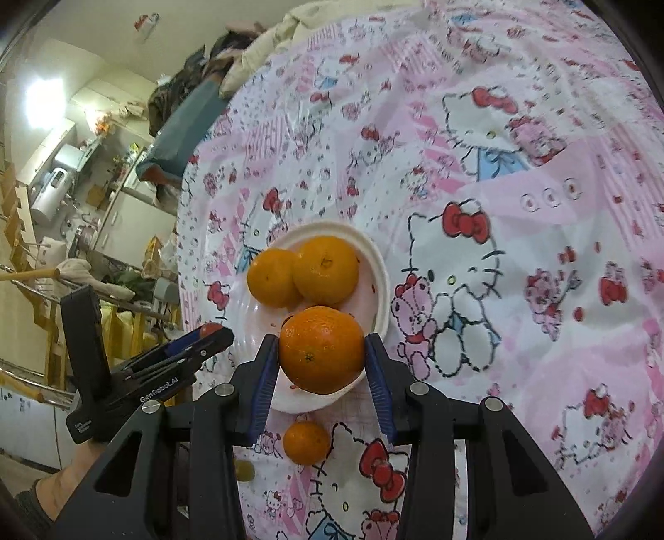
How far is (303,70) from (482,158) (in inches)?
16.69

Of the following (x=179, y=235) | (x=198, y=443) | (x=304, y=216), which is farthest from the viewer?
(x=179, y=235)

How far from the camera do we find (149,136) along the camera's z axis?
2073 millimetres

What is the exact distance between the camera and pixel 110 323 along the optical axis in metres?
1.269

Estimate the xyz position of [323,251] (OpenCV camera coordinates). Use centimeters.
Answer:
(0.2, -2.2, 22.3)

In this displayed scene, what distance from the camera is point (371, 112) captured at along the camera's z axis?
0.918ft

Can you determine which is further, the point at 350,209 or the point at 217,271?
the point at 217,271

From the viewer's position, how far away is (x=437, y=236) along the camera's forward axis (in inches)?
7.62

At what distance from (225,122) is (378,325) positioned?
532 mm

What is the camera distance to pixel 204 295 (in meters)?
0.357

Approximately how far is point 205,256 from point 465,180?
38.7cm

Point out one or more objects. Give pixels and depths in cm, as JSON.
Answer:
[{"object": "round orange tangerine", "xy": [321, 351], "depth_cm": 10.8}, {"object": "small orange mandarin", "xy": [306, 442], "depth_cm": 18.5}]

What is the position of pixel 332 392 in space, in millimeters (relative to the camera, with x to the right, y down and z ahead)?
(5, 56, 116)

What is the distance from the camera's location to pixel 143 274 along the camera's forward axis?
1799mm

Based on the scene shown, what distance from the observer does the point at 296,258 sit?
0.785ft

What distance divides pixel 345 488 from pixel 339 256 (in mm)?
212

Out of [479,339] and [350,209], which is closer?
[479,339]

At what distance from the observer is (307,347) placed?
10.9cm
